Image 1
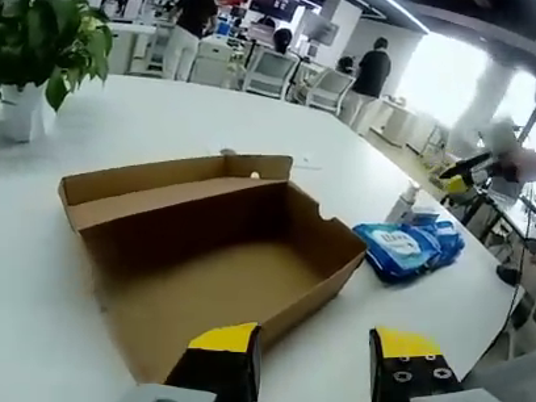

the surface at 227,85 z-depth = 296 centimetres
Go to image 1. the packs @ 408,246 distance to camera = 45 centimetres
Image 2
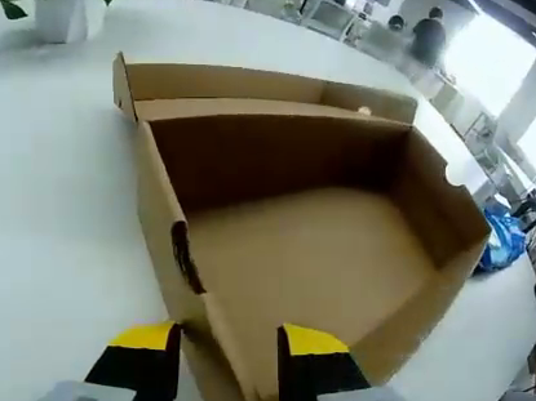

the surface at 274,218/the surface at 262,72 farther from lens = the surface at 262,72
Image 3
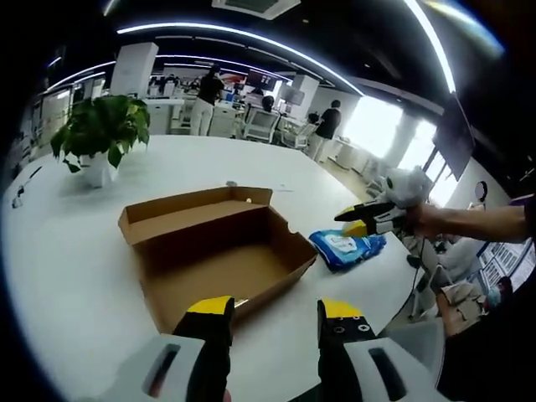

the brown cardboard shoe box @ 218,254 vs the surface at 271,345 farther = the brown cardboard shoe box @ 218,254
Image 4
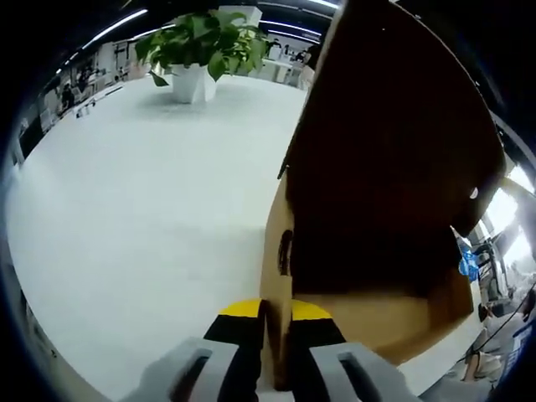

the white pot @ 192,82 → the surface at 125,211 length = 38 centimetres
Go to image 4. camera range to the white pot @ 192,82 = 32 centimetres
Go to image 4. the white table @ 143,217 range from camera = 17 centimetres
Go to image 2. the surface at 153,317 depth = 15 centimetres
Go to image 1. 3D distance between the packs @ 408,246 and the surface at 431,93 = 480 centimetres
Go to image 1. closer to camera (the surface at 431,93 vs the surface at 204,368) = the surface at 204,368
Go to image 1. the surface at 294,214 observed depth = 39 centimetres
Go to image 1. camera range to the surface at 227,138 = 67 centimetres
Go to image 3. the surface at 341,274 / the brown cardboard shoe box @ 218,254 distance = 30 centimetres
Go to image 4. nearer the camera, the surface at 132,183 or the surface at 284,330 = the surface at 284,330
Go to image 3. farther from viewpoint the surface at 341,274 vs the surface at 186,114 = the surface at 186,114
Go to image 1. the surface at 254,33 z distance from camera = 286 centimetres
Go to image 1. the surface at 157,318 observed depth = 26 centimetres
